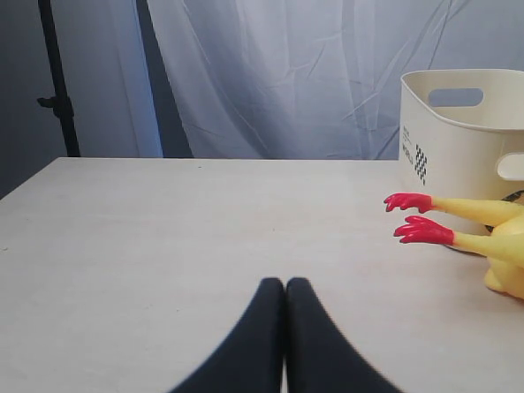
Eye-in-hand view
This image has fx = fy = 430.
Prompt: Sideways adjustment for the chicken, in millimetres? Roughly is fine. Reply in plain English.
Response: Roughly 192 millimeters right.

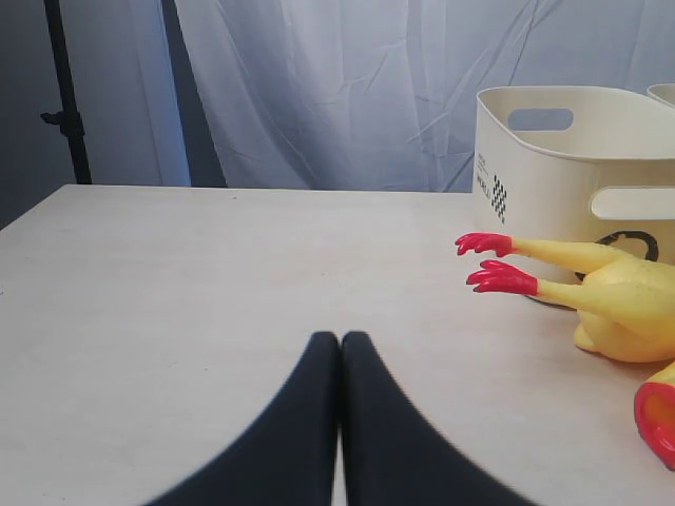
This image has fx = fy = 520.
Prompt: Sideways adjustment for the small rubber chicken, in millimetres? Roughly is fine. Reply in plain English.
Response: Roughly 191 millimeters right.

